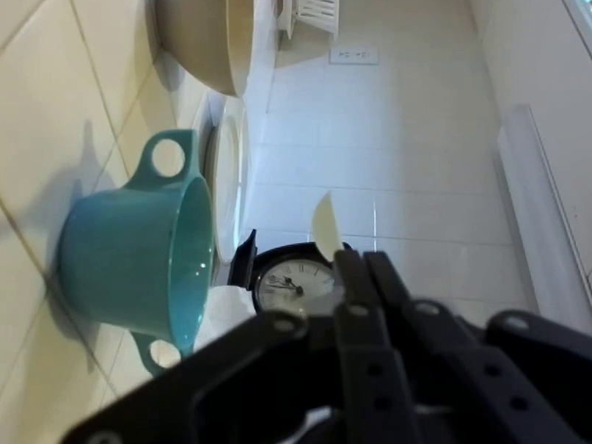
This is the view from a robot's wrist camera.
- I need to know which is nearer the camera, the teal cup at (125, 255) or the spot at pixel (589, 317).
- The teal cup at (125, 255).
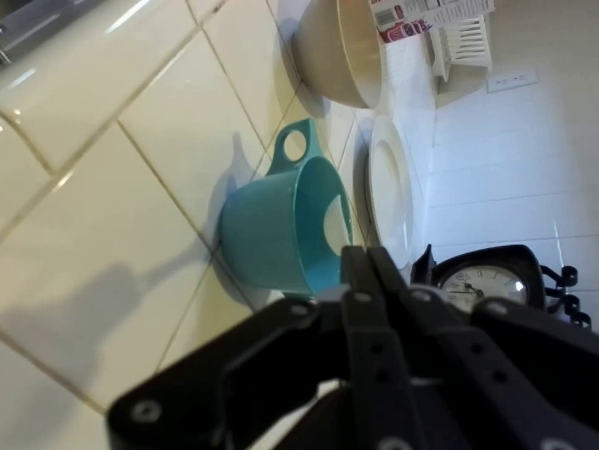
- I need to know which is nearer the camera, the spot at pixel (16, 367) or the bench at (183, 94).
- The spot at pixel (16, 367).
